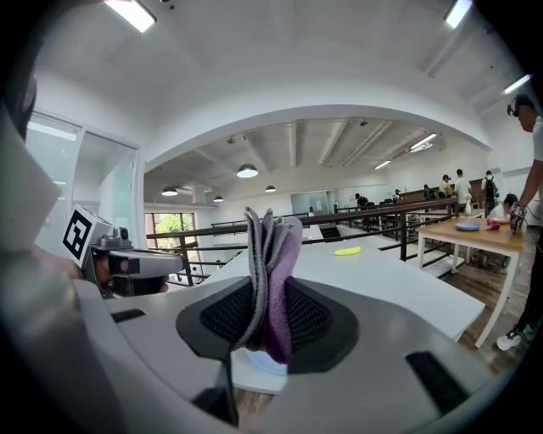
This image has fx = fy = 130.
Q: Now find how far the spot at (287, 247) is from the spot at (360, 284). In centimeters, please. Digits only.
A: 50.5
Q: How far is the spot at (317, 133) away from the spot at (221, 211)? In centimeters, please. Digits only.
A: 556.4
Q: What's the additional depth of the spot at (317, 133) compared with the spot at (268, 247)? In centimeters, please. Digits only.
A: 382.3
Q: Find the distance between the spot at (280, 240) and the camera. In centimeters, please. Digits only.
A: 10.6
